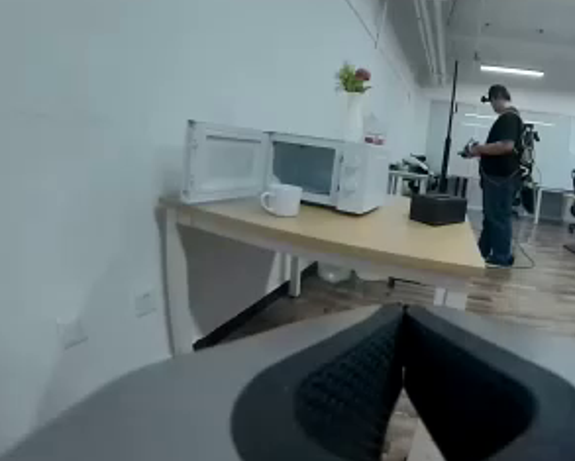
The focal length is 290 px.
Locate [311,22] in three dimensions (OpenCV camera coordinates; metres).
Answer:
(0.062, -1.250, 1.555)

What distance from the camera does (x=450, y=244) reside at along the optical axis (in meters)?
0.75

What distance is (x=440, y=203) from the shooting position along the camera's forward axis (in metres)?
0.91

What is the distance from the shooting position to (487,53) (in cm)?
389.1

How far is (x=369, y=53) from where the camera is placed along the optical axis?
2.49 meters

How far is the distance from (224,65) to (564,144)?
564.1cm

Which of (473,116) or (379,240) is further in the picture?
(473,116)

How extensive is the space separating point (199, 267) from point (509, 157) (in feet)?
8.14

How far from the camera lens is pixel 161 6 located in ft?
2.72

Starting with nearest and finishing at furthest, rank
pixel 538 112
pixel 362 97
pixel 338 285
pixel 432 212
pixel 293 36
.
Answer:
1. pixel 432 212
2. pixel 362 97
3. pixel 293 36
4. pixel 338 285
5. pixel 538 112

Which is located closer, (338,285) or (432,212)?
(432,212)

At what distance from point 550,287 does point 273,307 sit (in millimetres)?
2301

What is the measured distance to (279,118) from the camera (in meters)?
1.60

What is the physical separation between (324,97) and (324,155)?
1.14 metres

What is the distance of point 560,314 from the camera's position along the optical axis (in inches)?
61.25

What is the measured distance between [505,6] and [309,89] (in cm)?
398.2

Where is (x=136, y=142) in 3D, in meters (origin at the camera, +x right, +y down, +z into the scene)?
(-0.494, -0.255, 0.949)

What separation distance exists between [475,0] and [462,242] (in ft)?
15.10

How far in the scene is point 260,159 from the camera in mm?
1160

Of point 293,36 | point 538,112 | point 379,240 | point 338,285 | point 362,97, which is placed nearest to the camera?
point 379,240

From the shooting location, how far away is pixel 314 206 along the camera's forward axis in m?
1.11

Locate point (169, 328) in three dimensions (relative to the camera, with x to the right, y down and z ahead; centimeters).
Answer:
(-47.3, 39.0, 124.6)
